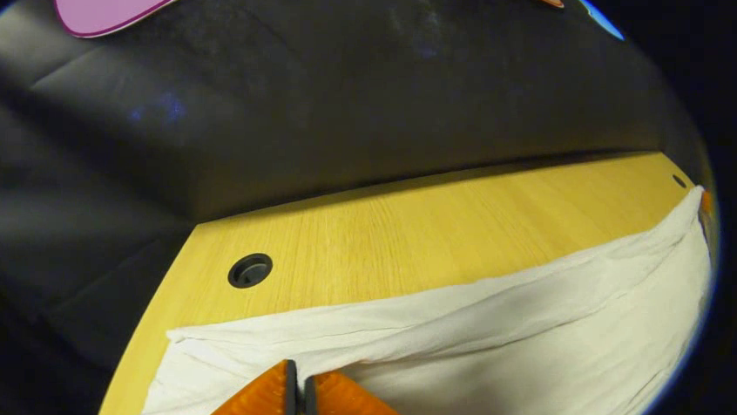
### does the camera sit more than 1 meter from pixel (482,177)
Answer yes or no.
No

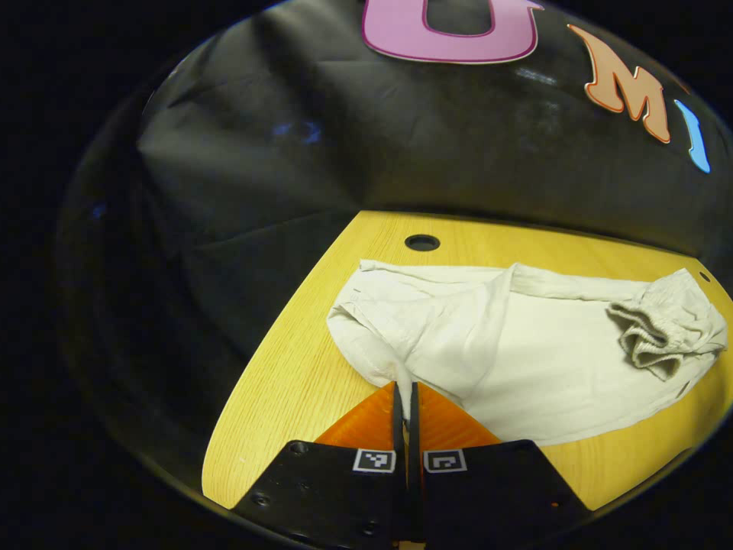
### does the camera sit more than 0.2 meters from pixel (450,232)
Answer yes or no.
Yes

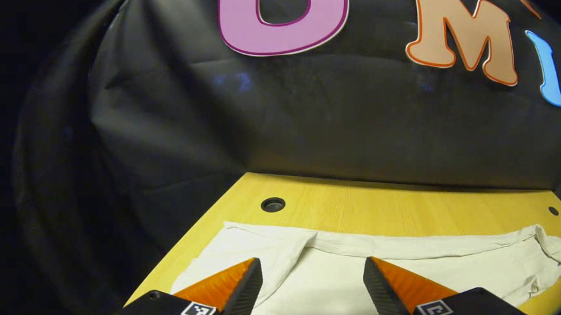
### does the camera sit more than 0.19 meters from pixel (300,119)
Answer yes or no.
Yes

